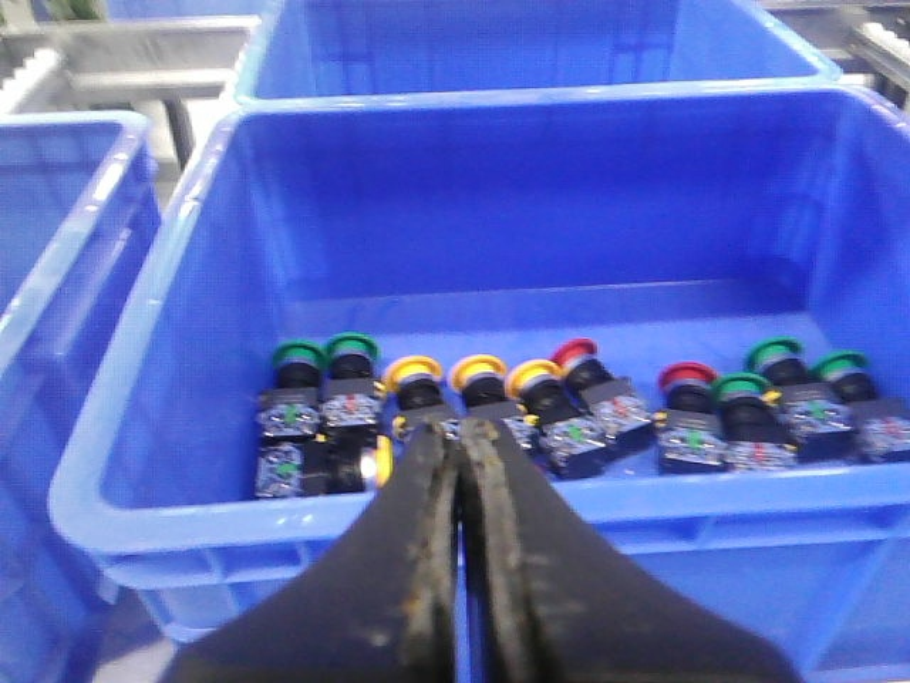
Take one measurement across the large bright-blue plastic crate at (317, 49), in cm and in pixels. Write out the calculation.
Real size ~ 42.9 cm
Edges: (247, 51), (789, 30)
Size in the image = sqrt((789 - 247)**2 + (51 - 30)**2) = 542 px
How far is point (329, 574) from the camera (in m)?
0.077
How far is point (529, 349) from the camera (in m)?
0.507
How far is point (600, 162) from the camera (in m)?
0.489
